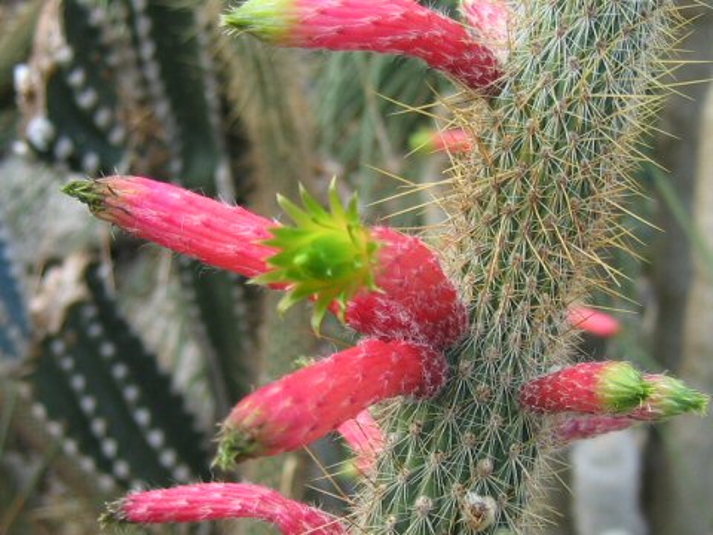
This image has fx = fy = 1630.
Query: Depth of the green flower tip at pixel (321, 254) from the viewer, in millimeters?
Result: 167 millimeters
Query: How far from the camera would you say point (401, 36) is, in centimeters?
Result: 19.4 centimeters
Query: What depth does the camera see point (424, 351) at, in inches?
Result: 7.8 inches
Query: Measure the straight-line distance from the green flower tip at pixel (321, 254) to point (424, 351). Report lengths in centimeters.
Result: 3.5 centimeters
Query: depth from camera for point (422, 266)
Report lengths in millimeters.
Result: 189 millimeters
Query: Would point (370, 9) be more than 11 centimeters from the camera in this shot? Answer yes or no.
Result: yes
